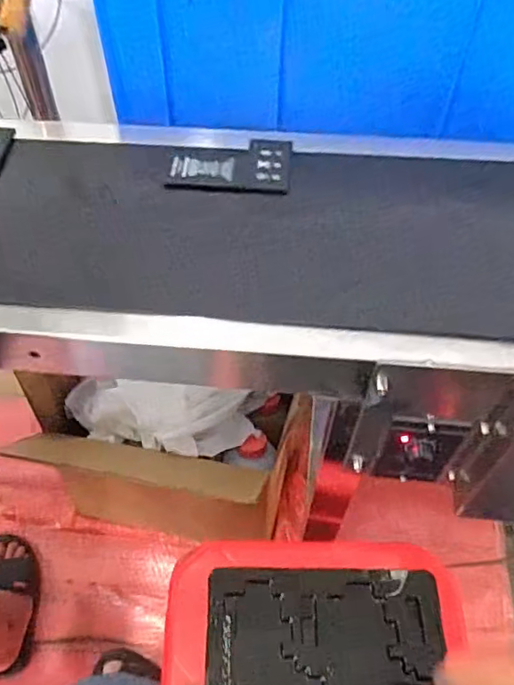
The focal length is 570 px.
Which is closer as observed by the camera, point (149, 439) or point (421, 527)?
point (149, 439)

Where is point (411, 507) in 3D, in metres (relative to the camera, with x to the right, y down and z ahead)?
(0.304, 0.338, 1.103)

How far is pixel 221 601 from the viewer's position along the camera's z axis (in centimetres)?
51.0

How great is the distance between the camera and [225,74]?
0.675 meters

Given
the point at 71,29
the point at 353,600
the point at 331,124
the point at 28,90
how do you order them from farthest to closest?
the point at 71,29 > the point at 28,90 > the point at 331,124 > the point at 353,600

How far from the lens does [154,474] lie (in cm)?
80.6

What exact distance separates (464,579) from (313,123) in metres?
0.833

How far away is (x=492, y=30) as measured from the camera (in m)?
0.617

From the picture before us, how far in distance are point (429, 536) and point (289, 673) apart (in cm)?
68.2

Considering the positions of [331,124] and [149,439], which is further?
[149,439]

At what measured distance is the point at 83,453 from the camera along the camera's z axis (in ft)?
2.539

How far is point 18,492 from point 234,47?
837 mm

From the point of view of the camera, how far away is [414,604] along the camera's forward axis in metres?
0.508

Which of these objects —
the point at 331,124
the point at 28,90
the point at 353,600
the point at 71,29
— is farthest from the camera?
the point at 71,29

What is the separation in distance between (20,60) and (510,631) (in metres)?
1.175

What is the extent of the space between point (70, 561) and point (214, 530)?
34.8 cm

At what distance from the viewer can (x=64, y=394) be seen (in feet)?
2.939

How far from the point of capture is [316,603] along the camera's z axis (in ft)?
1.676

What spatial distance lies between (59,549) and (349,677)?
731 mm

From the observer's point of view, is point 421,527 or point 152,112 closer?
point 152,112

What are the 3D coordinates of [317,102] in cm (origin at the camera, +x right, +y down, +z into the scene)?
(6.3, -24.9, 68.4)

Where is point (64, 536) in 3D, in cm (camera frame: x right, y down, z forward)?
(-37.4, 38.1, 102.6)

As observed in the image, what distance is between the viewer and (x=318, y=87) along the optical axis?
2.213 ft
